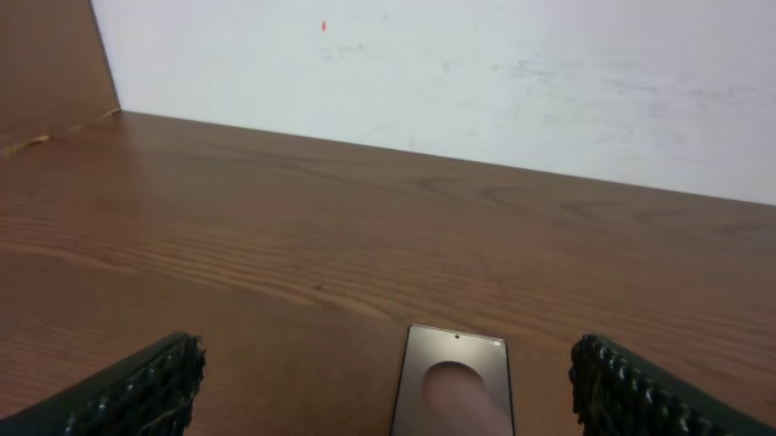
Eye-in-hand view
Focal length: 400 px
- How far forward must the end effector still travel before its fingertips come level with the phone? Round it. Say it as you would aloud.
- Eleven centimetres
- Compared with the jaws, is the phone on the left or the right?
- Right
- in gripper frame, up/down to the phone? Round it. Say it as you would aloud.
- Down fifteen centimetres
